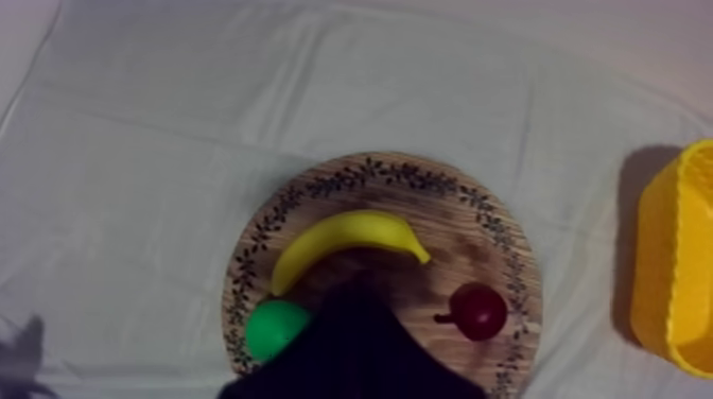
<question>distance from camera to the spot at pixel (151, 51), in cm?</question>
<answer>It's 45.9 cm away.</answer>
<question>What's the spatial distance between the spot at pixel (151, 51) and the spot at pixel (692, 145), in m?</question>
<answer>Roughly 0.615 m.</answer>
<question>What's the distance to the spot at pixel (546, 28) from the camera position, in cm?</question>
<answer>I'd estimate 42.5 cm.</answer>
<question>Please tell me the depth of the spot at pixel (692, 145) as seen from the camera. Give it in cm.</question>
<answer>The depth is 28.1 cm.</answer>
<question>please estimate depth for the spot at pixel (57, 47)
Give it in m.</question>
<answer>It's roughly 0.483 m from the lens.</answer>
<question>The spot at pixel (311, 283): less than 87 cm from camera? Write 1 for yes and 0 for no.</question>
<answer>1</answer>
